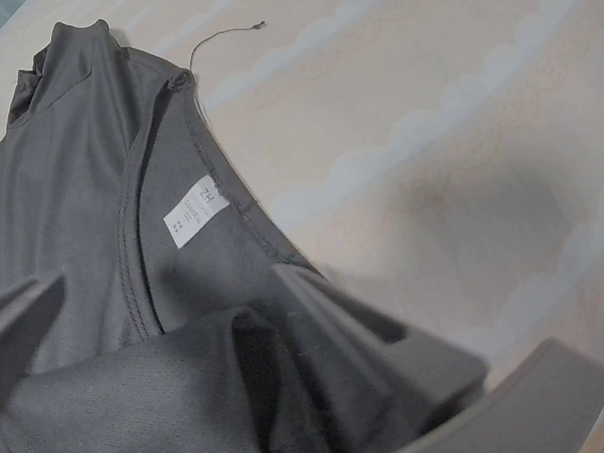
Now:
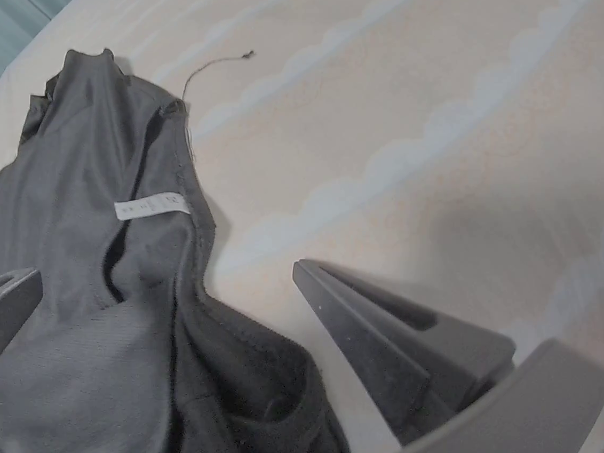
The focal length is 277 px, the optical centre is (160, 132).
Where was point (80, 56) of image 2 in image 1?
[69, 29]
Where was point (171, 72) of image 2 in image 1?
[174, 43]
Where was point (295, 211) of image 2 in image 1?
[321, 179]
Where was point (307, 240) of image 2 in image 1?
[336, 207]
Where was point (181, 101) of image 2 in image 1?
[188, 72]
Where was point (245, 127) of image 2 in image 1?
[262, 97]
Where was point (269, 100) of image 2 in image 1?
[285, 69]
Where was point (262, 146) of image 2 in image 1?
[282, 115]
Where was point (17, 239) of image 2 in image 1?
[14, 222]
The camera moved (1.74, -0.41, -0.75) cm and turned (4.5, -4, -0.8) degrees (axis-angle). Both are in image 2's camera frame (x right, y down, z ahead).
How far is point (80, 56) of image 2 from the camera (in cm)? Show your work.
Same point in image 1: (69, 29)
Lens distortion: too large to triangulate
Estimated depth ≈ 36.9 cm
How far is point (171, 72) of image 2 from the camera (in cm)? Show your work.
Same point in image 1: (174, 43)
Lens distortion: small
Without the rotation = (174, 43) rotated by (-4.5, 4, 0.8) degrees = (194, 66)
Disparity in x = 194 - 171 = 23 px
Pixels from centre = 194 - 160 = 34 px
Depth = (focal length · move right - pixels from centre · move ahead) / disparity = (277 · 1.74 - 34 · (-0.75)) / 23 = (481.98 - (-25.5)) / 23 = 507.48 / 23 = 22.1 cm
